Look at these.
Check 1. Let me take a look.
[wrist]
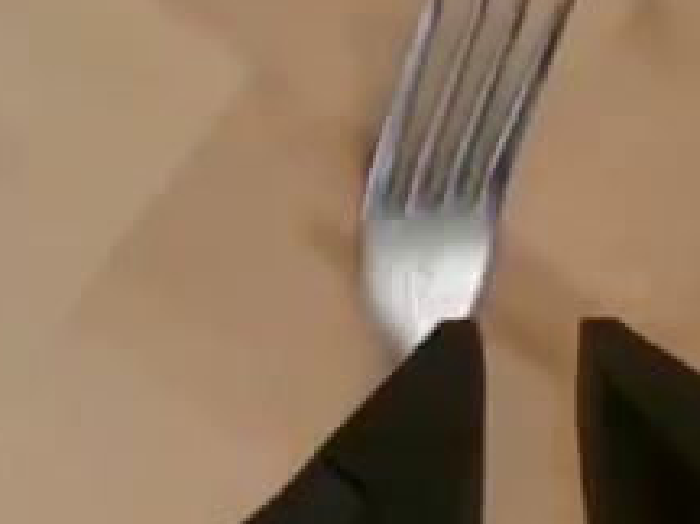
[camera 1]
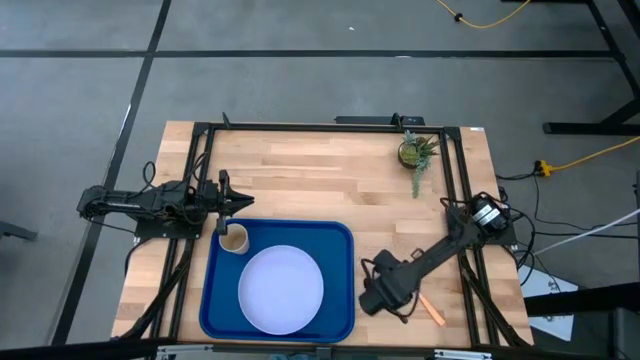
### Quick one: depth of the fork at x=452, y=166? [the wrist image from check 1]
181 millimeters.

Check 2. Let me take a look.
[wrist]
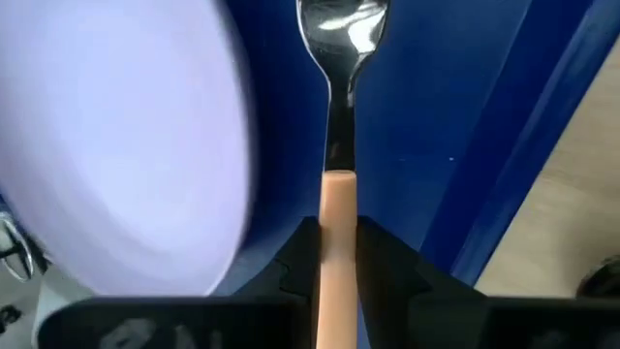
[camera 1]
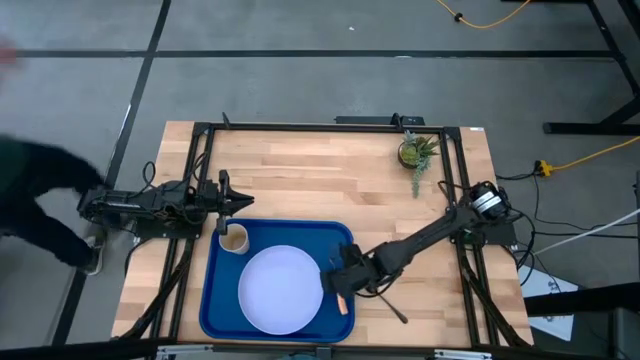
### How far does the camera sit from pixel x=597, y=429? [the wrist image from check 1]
93 millimeters.

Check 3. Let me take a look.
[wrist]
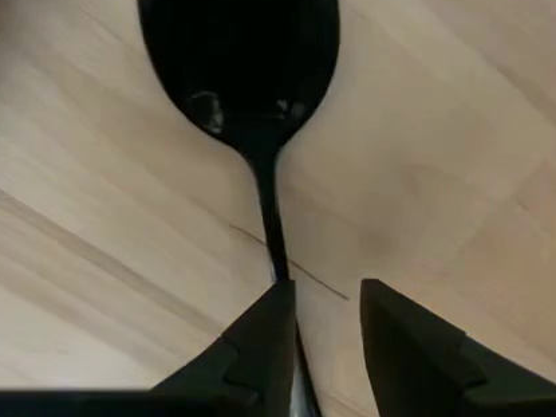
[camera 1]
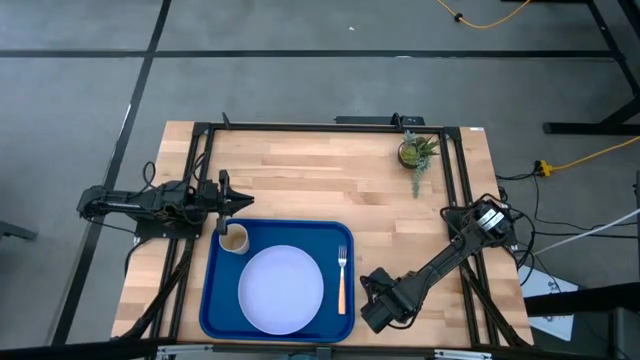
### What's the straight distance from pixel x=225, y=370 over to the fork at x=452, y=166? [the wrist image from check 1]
52 millimeters.

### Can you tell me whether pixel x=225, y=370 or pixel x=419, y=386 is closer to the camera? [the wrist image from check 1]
Pixel x=419, y=386.

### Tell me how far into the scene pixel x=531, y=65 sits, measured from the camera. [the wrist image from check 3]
109 millimeters.

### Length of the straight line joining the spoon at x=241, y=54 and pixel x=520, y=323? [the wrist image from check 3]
116 millimeters.

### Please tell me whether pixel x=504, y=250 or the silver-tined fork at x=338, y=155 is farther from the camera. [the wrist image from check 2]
Pixel x=504, y=250.

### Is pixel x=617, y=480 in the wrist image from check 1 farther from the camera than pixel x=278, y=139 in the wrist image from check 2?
No.

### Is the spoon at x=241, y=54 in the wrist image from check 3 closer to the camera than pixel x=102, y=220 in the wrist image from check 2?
Yes.

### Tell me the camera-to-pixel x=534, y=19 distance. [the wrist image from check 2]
103 millimeters.

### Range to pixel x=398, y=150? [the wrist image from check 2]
139 millimeters.

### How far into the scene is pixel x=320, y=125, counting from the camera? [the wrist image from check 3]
111 millimeters.

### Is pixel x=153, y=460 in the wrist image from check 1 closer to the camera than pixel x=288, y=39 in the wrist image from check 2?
No.

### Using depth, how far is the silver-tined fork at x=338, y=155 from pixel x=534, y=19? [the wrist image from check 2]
80 millimeters.

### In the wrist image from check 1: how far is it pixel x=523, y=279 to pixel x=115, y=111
81 millimeters.

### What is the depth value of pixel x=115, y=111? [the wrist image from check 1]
158 millimeters.

